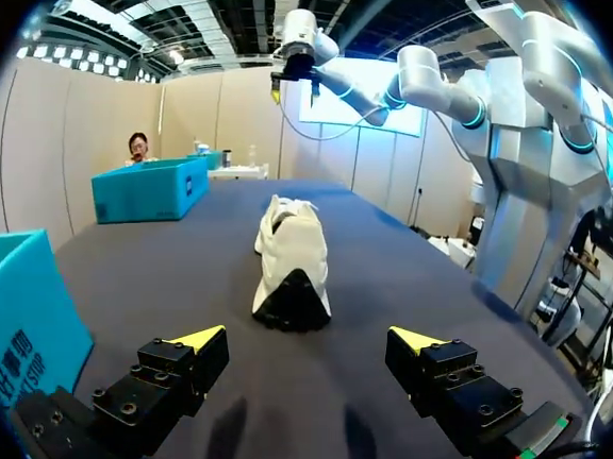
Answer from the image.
farther from camera: the shoe at 287,256 or point 312,122?
point 312,122
Which is the more faraway one, point 267,307 or point 147,245?
point 147,245
Identify whichever of point 444,182 and point 383,364 lies farther from the camera.
point 444,182
For the log: distance between point 267,307 and point 383,364?
approximately 5.4 in
Find the distance between point 492,204 and the camera.
approximately 23.8 in
Give me the depth of point 456,166.
approximately 89.2 in
what is distance between the shoe at 287,256 and point 444,182
approximately 109.9 in
